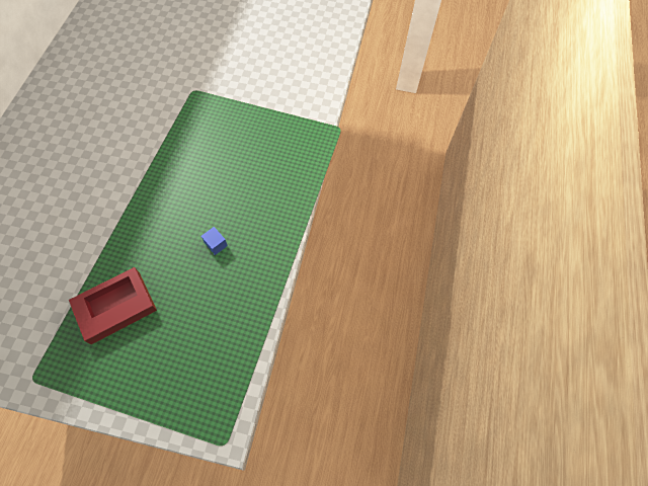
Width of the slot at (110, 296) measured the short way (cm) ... 3.9
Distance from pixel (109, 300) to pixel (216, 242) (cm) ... 19.8
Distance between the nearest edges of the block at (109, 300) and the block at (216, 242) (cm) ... 12.0
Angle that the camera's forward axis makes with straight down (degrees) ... 25
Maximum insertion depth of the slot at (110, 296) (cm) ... 2.0
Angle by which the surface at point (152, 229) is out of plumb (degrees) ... 90
